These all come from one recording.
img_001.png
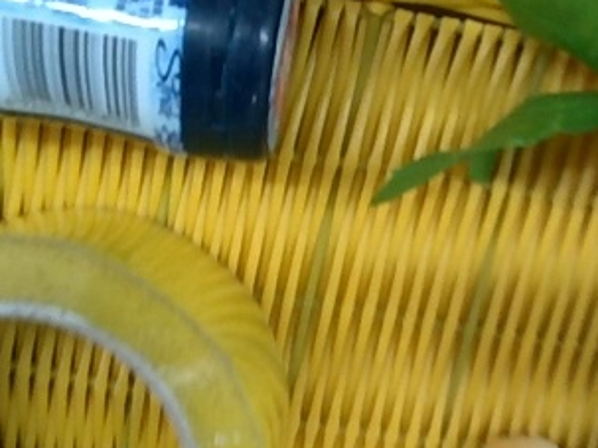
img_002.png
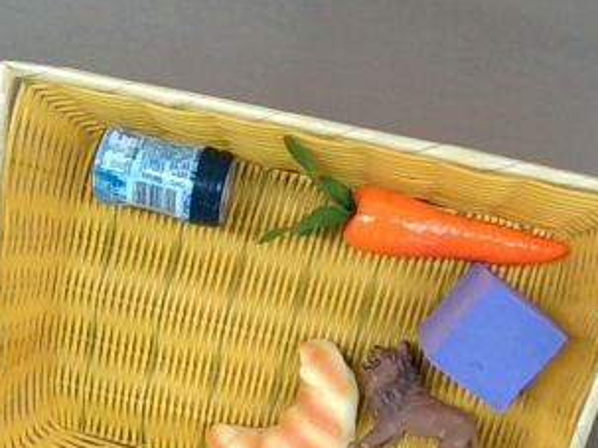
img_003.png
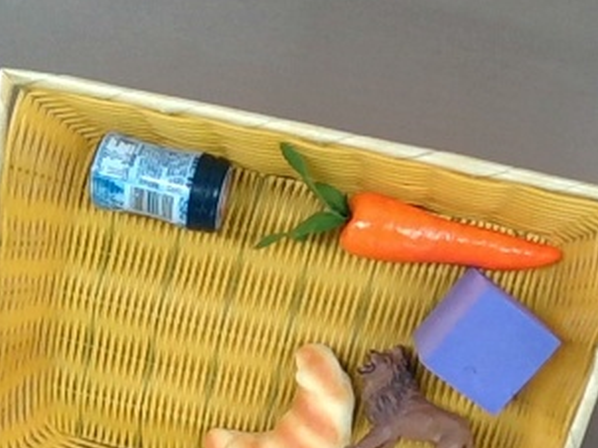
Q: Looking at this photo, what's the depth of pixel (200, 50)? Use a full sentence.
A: Looking through the camera, pixel (200, 50) is about 51.2 cm away.
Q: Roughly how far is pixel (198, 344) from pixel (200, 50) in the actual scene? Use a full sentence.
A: The distance of pixel (198, 344) from pixel (200, 50) is about 19.6 cm.
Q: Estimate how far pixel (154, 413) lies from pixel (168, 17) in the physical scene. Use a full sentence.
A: Taking depth into account, pixel (168, 17) and pixel (154, 413) are 27.0 cm apart.
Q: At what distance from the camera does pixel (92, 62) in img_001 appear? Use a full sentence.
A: Pixel (92, 62) in img_001 has a depth from the camera of 15.4 cm.
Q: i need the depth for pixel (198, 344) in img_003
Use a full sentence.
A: Pixel (198, 344) in img_003 is at a depth of 53.1 cm.
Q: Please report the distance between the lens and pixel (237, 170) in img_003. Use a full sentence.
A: The image puts pixel (237, 170) in img_003 at a depth of 51.2 cm.
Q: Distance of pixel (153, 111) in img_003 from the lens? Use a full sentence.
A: In camera coordinates, pixel (153, 111) in img_003 has a depth of 44.9 cm.
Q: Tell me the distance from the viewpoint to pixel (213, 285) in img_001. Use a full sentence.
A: The camera sees pixel (213, 285) in img_001 at a depth of 20.1 cm.
